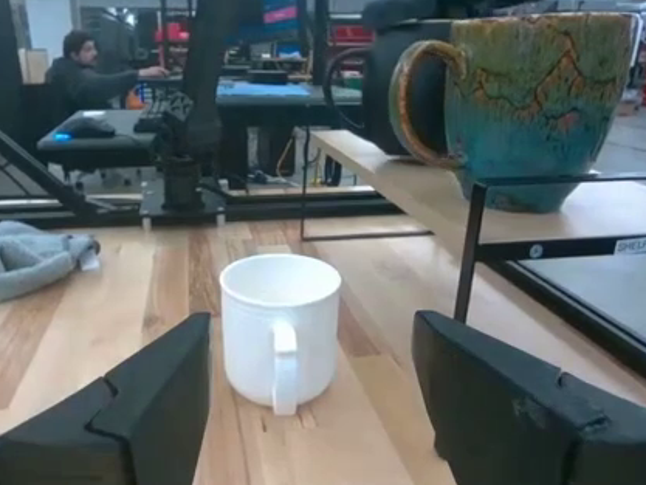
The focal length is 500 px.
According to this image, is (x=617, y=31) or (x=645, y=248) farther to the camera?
(x=645, y=248)

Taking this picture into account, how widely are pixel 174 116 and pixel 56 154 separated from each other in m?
0.460

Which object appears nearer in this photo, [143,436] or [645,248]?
[143,436]

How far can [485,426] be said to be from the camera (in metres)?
0.080

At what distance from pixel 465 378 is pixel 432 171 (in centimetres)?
36.5

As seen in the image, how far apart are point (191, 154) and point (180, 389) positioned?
26.44 inches

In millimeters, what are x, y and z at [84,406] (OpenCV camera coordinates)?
(-31, 21, 62)

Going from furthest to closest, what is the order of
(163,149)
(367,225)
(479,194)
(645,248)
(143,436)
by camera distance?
(367,225) → (163,149) → (645,248) → (479,194) → (143,436)

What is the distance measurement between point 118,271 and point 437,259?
1.292 feet

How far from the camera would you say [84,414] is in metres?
0.060

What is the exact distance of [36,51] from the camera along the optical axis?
3.713 meters

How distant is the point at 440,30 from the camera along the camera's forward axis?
0.386 m

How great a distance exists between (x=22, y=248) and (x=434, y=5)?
468 millimetres

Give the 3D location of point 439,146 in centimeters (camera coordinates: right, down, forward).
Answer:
(7.9, -6.7, 36.0)

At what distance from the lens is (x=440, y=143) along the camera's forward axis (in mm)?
360

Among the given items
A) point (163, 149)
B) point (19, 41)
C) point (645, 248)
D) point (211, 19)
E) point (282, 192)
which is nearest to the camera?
point (645, 248)

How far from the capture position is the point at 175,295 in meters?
0.524

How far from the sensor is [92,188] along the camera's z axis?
932 millimetres

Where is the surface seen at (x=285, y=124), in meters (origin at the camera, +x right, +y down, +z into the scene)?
(-0.088, -0.267, 1.140)

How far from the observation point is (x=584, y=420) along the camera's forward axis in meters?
0.064

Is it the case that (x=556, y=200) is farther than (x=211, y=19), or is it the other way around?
(x=211, y=19)

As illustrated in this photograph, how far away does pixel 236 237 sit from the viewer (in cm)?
69.4

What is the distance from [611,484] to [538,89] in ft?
0.906
